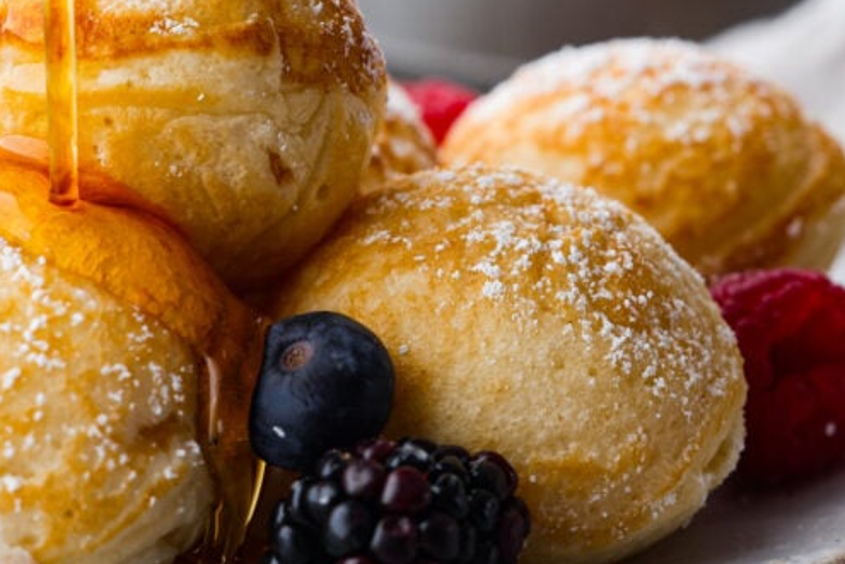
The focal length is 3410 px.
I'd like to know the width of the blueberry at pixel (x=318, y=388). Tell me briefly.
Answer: About 1.3 centimeters across.
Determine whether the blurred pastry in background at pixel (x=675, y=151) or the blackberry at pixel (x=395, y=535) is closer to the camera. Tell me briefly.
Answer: Going with the blackberry.
